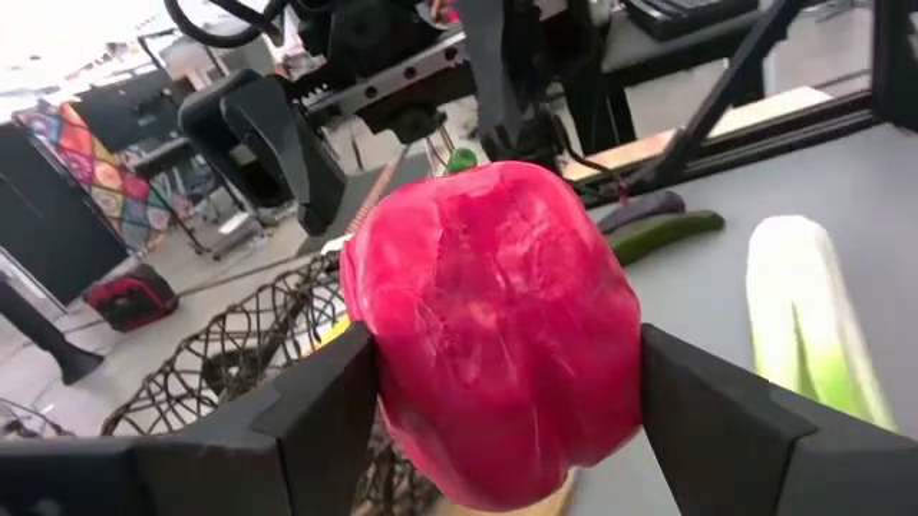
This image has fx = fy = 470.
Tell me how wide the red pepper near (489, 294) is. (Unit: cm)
5.9 cm
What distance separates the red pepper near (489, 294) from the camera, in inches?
3.9 in
